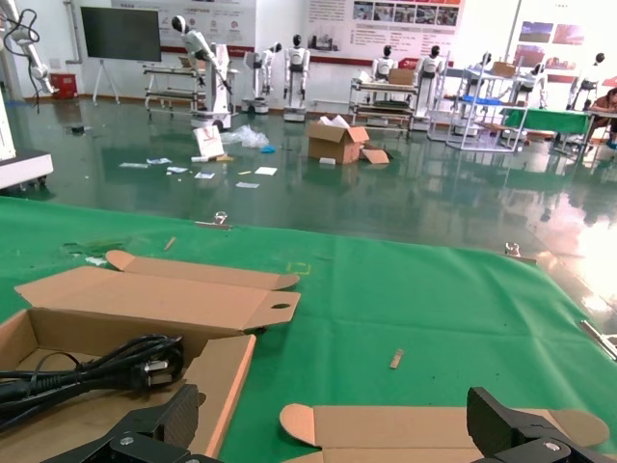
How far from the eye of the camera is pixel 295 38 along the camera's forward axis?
4810 millimetres

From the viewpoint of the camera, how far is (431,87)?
4.516 metres

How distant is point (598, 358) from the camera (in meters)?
0.484

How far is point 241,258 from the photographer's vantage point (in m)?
0.638

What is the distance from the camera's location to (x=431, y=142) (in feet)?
14.989

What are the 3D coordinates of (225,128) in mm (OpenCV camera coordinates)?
(-994, -1223, 4388)

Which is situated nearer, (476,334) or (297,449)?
(297,449)

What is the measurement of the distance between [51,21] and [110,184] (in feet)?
10.609

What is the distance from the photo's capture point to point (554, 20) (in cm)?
424.5

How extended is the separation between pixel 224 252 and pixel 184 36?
4.183 m

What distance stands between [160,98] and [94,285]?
5.193 metres

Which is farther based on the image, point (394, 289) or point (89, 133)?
point (89, 133)

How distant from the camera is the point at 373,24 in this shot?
4.681 metres

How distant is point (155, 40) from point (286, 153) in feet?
8.075

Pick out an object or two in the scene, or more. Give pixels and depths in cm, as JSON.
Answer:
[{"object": "dark screen", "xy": [120, 33], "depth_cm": 470.4}, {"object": "open carton", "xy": [336, 144], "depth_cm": 372.0}]

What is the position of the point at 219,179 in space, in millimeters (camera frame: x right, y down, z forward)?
(-746, -442, 3093)

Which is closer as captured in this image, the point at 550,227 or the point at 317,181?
the point at 550,227

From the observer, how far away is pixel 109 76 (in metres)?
4.942
